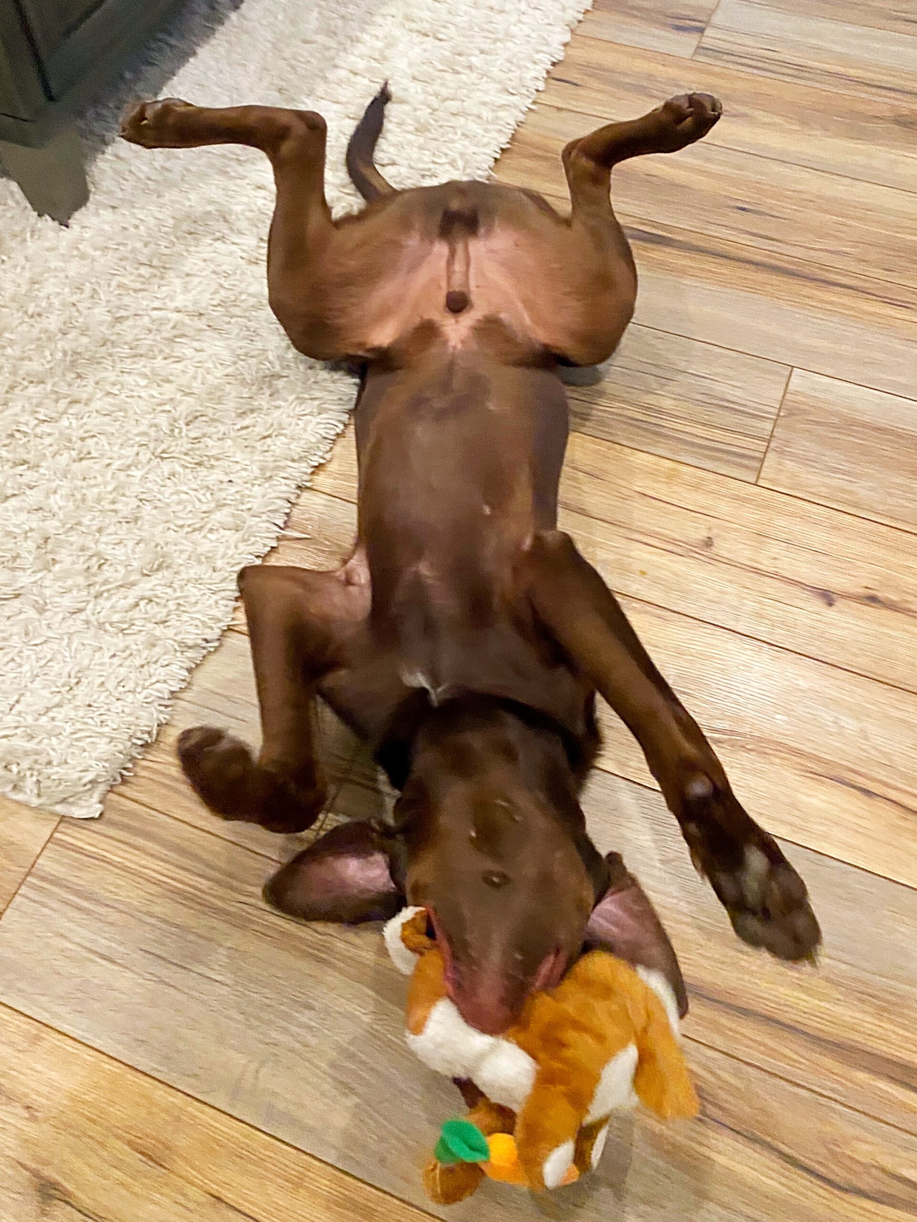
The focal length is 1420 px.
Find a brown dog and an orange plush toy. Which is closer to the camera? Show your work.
Brown dog: at (469, 574), depth ≈ 125.6 cm
Orange plush toy: at (542, 1067), depth ≈ 101.2 cm
Compare the depths: 101.2 < 125.6
Answer: orange plush toy
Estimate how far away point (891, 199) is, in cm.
171.2
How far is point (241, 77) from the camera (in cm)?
176.2
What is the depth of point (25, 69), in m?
1.481
